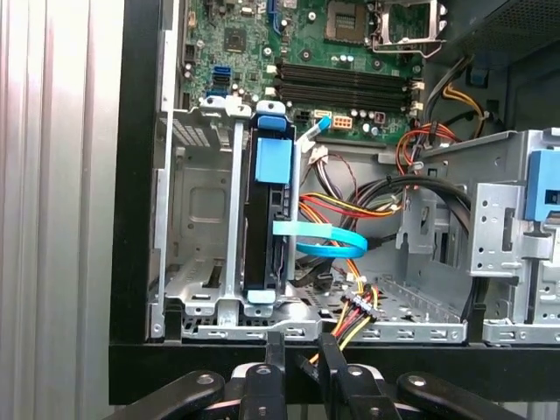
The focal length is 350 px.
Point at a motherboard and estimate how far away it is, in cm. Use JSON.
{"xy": [300, 52], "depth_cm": 34.6}
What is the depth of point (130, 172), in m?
0.183
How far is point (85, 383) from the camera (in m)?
0.355
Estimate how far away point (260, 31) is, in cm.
34.1
